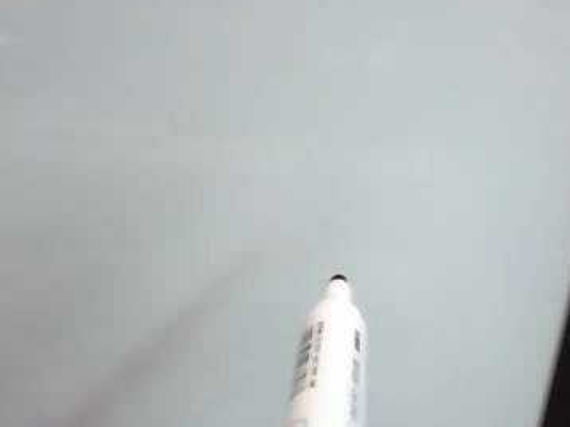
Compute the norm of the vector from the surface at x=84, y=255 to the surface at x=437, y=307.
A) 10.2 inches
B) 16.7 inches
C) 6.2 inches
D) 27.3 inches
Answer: C
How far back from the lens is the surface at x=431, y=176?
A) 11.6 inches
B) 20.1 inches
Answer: A
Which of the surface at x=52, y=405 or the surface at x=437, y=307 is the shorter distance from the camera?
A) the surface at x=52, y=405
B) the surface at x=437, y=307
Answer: B
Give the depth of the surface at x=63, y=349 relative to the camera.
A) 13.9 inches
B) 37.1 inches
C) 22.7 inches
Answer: A
